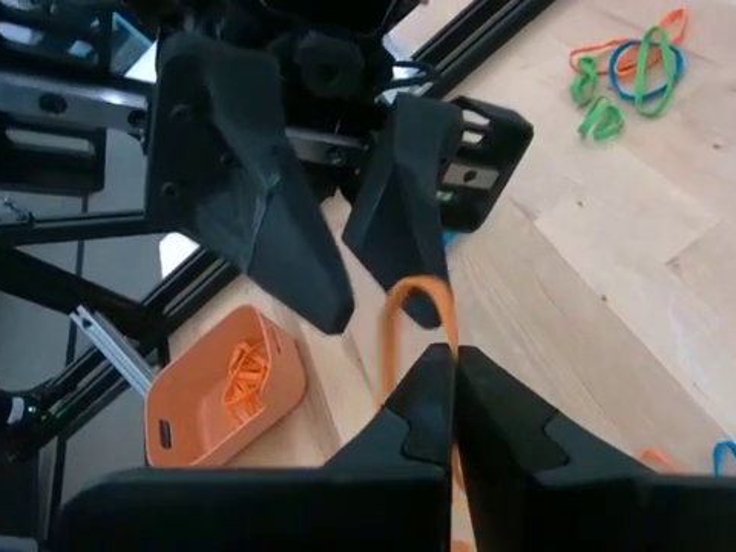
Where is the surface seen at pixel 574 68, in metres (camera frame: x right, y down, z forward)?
(0.191, -0.192, 0.443)

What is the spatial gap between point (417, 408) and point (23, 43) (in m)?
0.141

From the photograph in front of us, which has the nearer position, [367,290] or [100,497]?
[100,497]

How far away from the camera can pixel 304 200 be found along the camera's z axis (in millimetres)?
124

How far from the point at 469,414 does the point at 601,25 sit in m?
0.495

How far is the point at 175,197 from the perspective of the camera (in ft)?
0.490

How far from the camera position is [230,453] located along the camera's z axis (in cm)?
46.1

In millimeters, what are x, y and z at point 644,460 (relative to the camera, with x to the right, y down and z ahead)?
(165, 110, 280)

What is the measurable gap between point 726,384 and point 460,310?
19.1cm

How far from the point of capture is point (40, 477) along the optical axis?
2201mm

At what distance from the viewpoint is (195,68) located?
130 millimetres

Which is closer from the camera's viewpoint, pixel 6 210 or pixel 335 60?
pixel 335 60

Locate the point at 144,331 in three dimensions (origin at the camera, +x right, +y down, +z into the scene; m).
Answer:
(-0.266, 0.067, 0.618)

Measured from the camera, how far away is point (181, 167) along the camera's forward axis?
5.68 inches

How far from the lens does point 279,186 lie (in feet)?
0.405

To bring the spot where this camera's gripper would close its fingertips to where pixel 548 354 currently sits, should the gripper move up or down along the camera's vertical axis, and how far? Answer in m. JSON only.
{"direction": "down", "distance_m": 0.037}

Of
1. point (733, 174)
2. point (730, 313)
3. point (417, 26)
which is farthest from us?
point (417, 26)

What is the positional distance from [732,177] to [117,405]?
2.383 m

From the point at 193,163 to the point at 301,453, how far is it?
34.7 cm

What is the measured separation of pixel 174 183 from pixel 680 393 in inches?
11.70

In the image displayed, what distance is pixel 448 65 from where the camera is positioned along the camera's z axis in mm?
537

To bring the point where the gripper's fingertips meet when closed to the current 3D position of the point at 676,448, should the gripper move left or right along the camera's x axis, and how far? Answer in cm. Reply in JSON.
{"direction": "right", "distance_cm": 16.0}

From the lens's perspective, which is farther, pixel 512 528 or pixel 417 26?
pixel 417 26

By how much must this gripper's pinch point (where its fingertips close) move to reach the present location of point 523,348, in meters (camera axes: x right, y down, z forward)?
(0.095, 0.034, 0.249)

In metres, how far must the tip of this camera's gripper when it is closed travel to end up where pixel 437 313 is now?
0.021

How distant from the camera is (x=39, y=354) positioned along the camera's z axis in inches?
105.68

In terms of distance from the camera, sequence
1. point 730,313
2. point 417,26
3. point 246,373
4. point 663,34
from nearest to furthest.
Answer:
point 730,313
point 663,34
point 246,373
point 417,26
